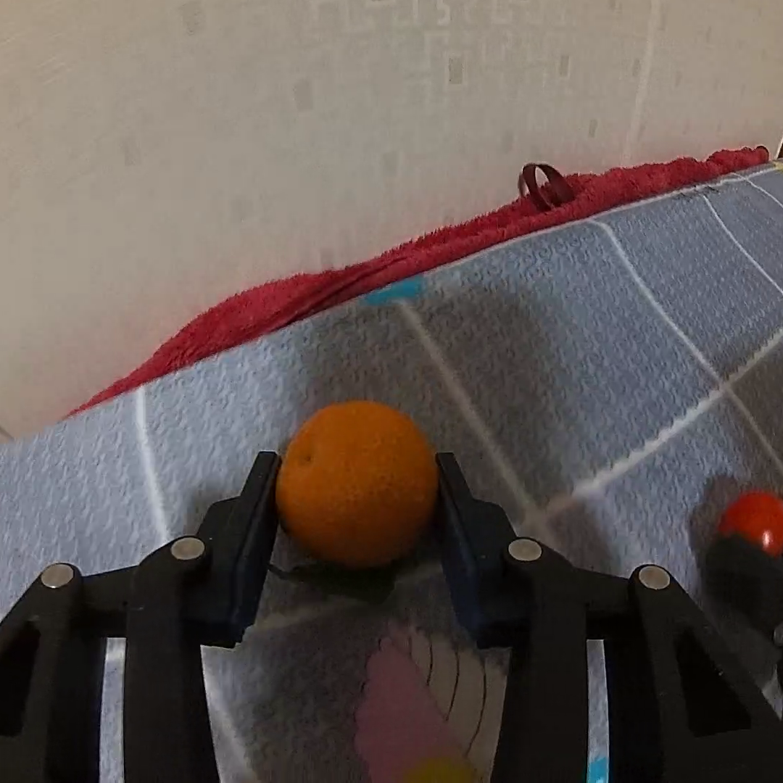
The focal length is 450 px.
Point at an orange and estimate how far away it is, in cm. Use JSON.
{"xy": [357, 483], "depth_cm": 9.4}
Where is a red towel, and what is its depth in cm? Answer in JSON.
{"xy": [430, 247], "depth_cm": 19.5}
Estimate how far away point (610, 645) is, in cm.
6.1
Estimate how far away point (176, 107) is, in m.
0.116
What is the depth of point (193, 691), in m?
0.047
